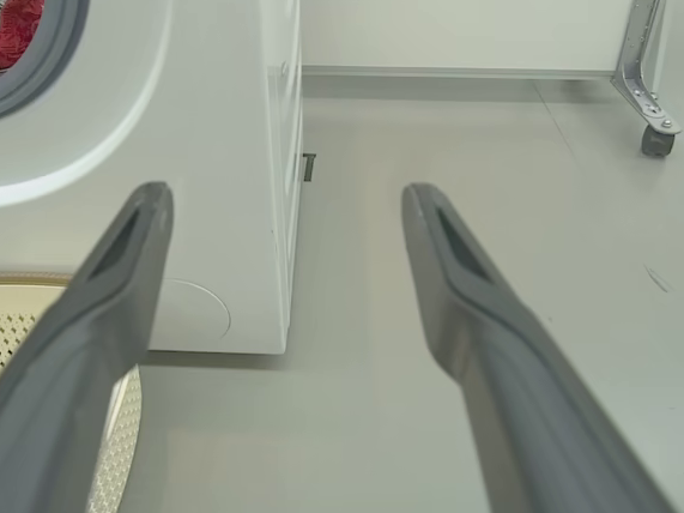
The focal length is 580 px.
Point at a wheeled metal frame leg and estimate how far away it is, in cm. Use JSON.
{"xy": [661, 131], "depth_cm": 89.6}
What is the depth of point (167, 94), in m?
0.45
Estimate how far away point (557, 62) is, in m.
1.02
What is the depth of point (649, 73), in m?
1.03
